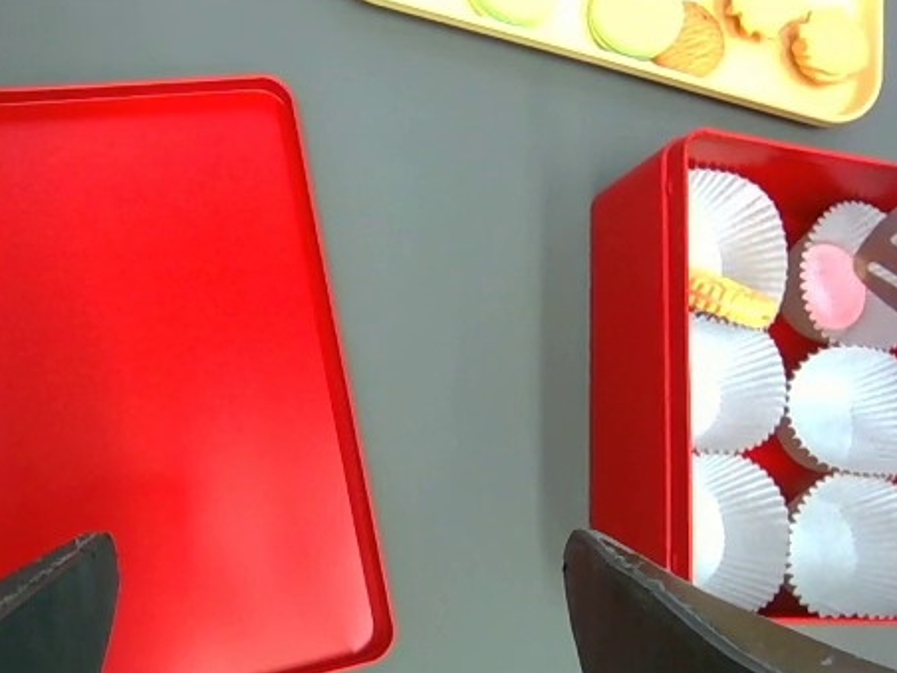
If you nudge a selection box from the pale orange cookie at (695,52) to the pink cookie at (832,286) on this image using arrow keys, do you press right or left?
right

If I flick the yellow tray at (757,74) sideways toward whichever left-or-right border of the image is farthest, does it go left or right?
left

